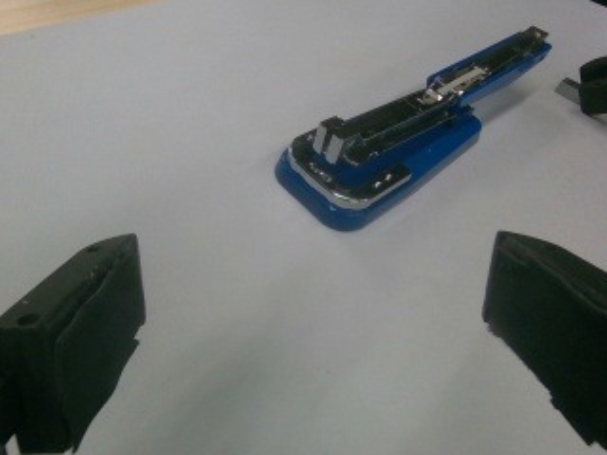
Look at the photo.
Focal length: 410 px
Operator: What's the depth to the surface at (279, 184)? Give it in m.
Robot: 0.214
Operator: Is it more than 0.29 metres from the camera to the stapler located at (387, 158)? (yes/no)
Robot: no
